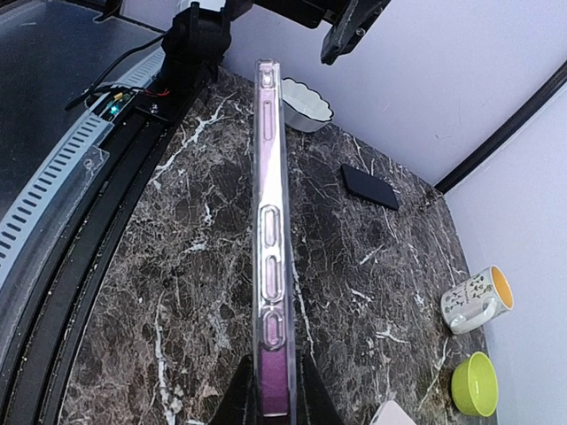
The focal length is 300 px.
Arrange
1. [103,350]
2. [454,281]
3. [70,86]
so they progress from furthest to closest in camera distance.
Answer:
[454,281], [70,86], [103,350]

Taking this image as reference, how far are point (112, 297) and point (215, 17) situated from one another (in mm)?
377

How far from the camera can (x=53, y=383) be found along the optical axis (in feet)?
0.579

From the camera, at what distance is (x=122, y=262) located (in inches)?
10.72

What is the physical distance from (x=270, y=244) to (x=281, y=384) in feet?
0.125

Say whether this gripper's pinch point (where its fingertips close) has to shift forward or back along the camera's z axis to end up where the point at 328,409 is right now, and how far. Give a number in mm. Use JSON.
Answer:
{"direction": "back", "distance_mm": 33}

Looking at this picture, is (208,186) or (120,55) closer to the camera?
(208,186)

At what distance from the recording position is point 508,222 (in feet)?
1.971

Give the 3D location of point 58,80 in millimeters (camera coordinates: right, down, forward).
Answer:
(-329, -202, 348)

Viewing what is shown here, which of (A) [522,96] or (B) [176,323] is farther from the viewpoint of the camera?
(A) [522,96]

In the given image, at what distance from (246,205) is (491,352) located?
24.60 inches

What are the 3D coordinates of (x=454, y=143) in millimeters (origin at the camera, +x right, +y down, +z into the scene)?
(508, -195, 739)

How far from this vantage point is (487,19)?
0.476m

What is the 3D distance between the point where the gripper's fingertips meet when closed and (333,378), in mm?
265

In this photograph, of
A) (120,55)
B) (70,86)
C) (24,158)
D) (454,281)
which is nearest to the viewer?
(24,158)

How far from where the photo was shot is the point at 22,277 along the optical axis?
20.6 centimetres

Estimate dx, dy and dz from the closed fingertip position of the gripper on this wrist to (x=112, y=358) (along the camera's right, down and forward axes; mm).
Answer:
(-142, 74, 123)

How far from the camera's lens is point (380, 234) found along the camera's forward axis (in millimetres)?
514

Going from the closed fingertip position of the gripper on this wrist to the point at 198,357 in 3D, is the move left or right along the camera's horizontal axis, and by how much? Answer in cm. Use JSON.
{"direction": "left", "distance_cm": 7.2}

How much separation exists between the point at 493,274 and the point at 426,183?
0.395m

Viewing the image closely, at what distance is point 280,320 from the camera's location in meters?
0.074

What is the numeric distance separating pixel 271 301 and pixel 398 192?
0.638m

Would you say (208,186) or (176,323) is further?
(208,186)

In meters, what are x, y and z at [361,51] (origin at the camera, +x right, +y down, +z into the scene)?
(0.192, -0.360, 0.594)

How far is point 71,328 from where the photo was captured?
21.2 centimetres

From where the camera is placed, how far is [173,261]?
0.302m

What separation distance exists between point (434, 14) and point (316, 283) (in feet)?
2.013
